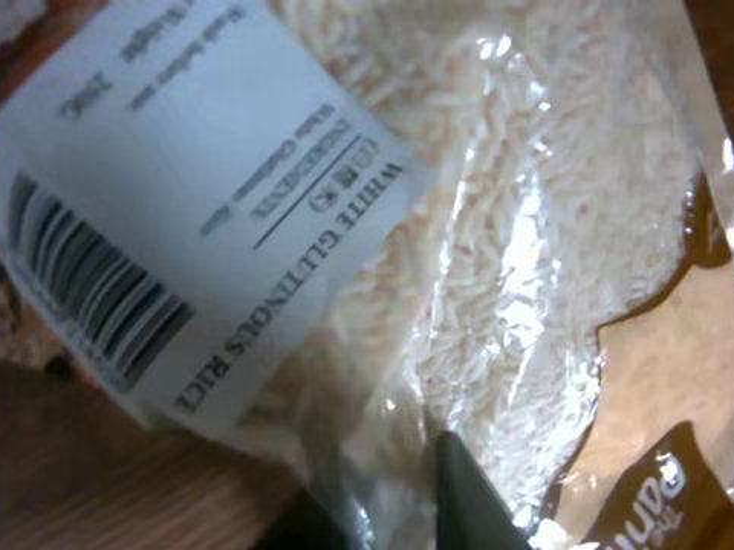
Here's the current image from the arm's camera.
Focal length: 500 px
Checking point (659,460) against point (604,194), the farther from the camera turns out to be point (659,460).
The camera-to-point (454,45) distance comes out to 9.2 centimeters.
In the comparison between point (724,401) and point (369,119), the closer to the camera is point (369,119).
